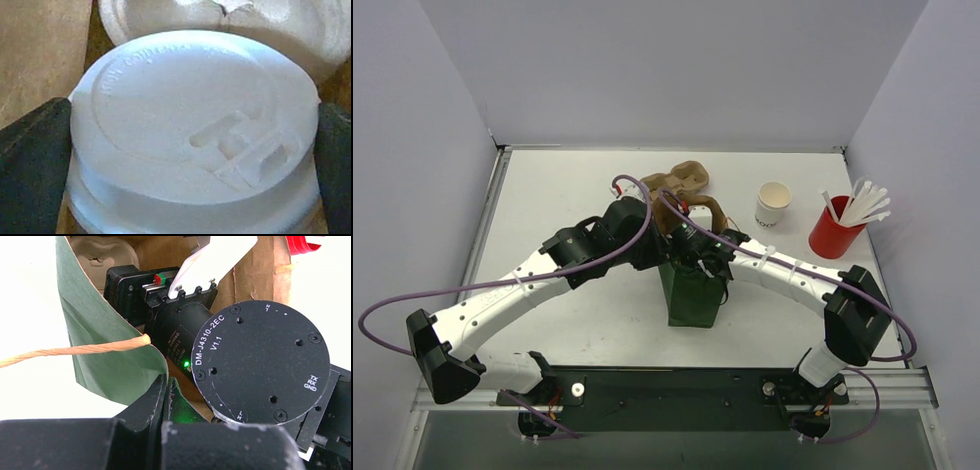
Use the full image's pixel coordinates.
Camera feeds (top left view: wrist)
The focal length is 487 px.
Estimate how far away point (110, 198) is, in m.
0.126
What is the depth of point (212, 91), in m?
0.146
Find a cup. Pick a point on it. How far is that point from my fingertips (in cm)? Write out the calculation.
Where the fingertips would meet: at (192, 113), depth ~ 14.9 cm
Cup: at (193, 130), depth ~ 13.6 cm
Ahead = object depth - fingertip depth = 13.6 - 14.9 = -1.3 cm
Right of the fingertips ~ 0.1 cm
Down from the fingertips ~ 0.3 cm
Distance = sqrt(ahead**2 + right**2 + down**2) = sqrt((-1.3)**2 + 0.1**2 + 0.3**2) = 1.3 cm
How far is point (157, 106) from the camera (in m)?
0.142
